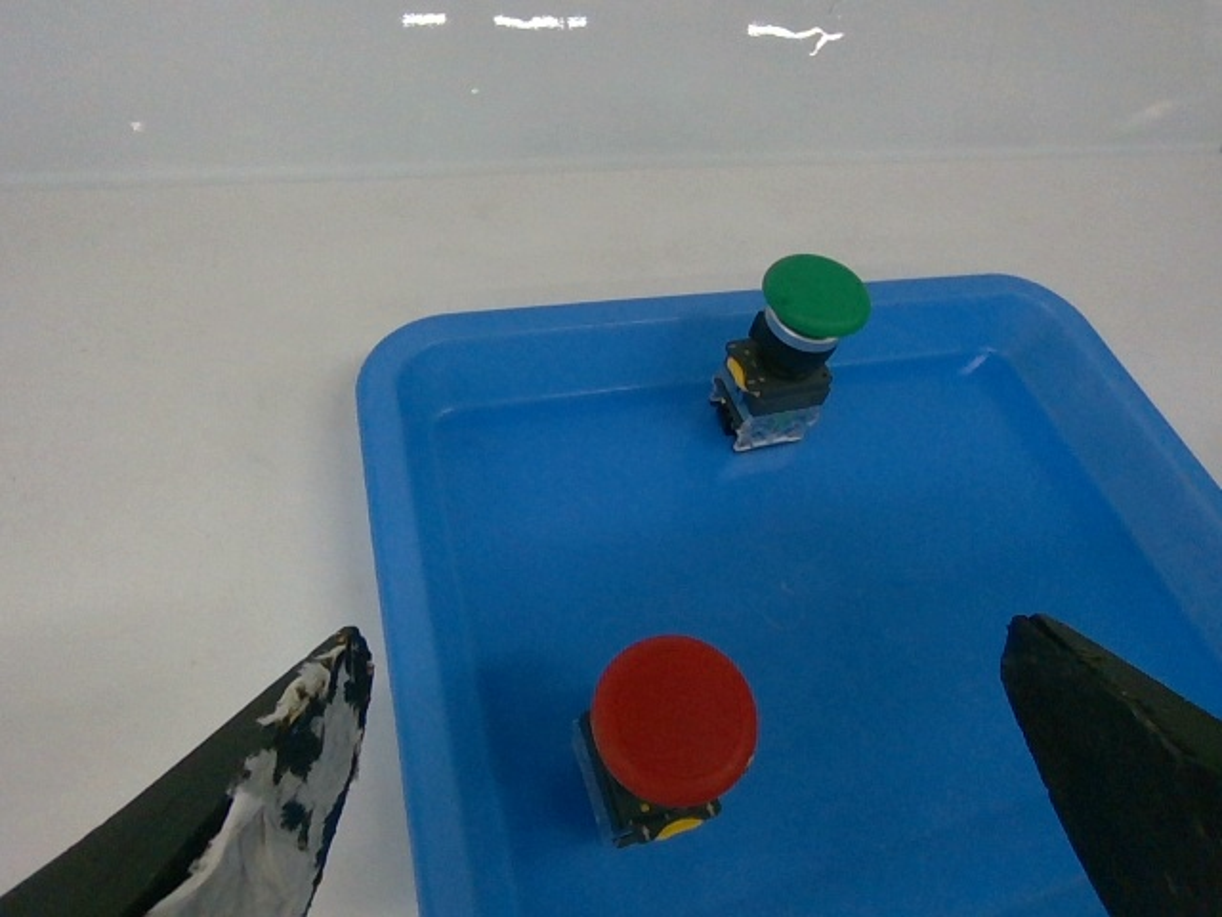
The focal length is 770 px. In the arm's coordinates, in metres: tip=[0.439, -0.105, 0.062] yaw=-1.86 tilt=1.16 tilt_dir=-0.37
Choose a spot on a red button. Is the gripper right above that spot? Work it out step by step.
Red button: pixel (671, 721)
Spot straight below the gripper: (571, 851)
Error right in the picture: about 0.015 m
Error up in the picture: about 0.016 m
Picture right, in the arm's axes = (cos(yaw), sin(yaw)) = (cos(-1.86), sin(-1.86)) = (-0.285, -0.958)
Picture up, in the arm's axes = (-sin(yaw), cos(yaw)) = (0.958, -0.285)
Move = error right * picture right + error up * picture up = 0.015 * (-0.285, -0.958) + 0.016 * (0.958, -0.285) = (0.011, -0.019) m
New position = tip + move = (0.439, -0.105) + (0.011, -0.019) = (0.450, -0.124) m
Distance to move = sqrt(0.011^2 + (-0.019)^2) = 0.022 m
Lined up (within 0.02 m)? 0.022 >= 0.02, so no
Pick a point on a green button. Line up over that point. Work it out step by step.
Green button: pixel (816, 297)
Spot straight below the gripper: (571, 851)
Error right in the picture: about 0.074 m
Error up in the picture: about 0.166 m
Picture right, in the arm's axes = (cos(yaw), sin(yaw)) = (cos(-1.86), sin(-1.86)) = (-0.285, -0.958)
Picture up, in the arm's axes = (-sin(yaw), cos(yaw)) = (0.958, -0.285)
Move = error right * picture right + error up * picture up = 0.074 * (-0.285, -0.958) + 0.166 * (0.958, -0.285) = (0.138, -0.118) m
New position = tip + move = (0.439, -0.105) + (0.138, -0.118) = (0.577, -0.223) m
Distance to move = sqrt(0.138^2 + (-0.118)^2) = 0.182 m
Lined up before the move (within 0.02 m)? 0.182 >= 0.02, so no
